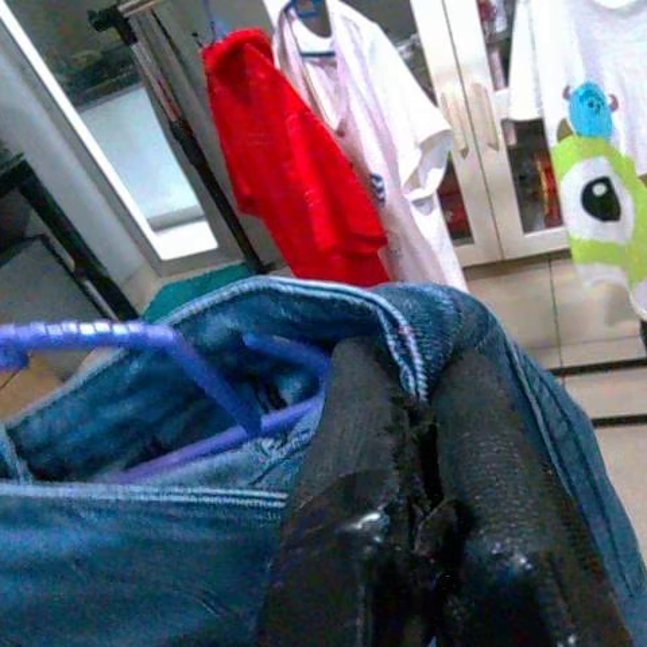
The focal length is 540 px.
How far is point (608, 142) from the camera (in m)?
0.73
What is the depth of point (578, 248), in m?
0.89
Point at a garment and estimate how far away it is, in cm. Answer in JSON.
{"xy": [353, 77], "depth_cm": 68.2}
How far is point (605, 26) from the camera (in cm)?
65.8
